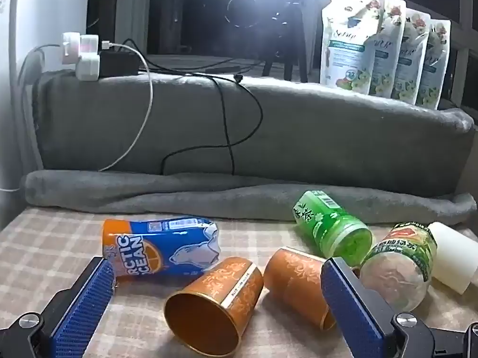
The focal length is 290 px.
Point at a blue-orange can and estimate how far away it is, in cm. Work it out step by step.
Location: (161, 247)
Edge pixels: (102, 248), (219, 247)
Size in pixels = sqrt((219 - 102)^2 + (248 - 247)^2) = 117 px
Actual size ≈ 12.2 cm
Depth = focal length * actual size / size in pixels = 290 * 12.2 / 117 = 30.2 cm
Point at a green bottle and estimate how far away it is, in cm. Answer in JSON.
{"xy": [332, 228], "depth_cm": 33.6}
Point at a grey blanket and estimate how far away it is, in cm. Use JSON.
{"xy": [247, 192], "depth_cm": 43.2}
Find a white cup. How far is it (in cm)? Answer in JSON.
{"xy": [456, 256], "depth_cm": 27.3}
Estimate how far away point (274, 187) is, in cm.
44.0
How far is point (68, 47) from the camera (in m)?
0.36
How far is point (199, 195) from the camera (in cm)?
43.2
